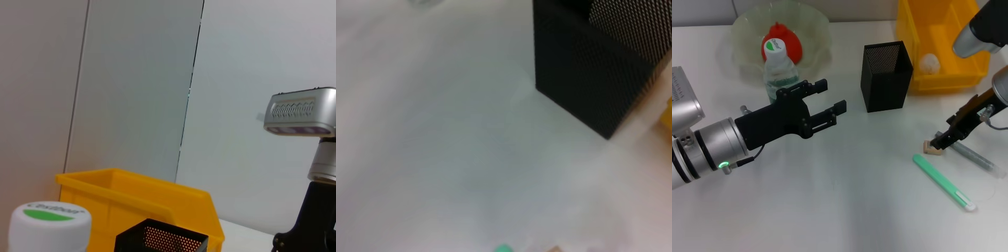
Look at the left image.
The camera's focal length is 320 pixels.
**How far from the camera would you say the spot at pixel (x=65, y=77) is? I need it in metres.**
The depth is 0.479m.

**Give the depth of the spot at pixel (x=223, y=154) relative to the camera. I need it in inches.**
Close to 32.0in.

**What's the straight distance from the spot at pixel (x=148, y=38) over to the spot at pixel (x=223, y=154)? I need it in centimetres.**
Roughly 34.6cm.

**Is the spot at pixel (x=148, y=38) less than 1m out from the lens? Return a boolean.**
True

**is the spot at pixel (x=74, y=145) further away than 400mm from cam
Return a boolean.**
True

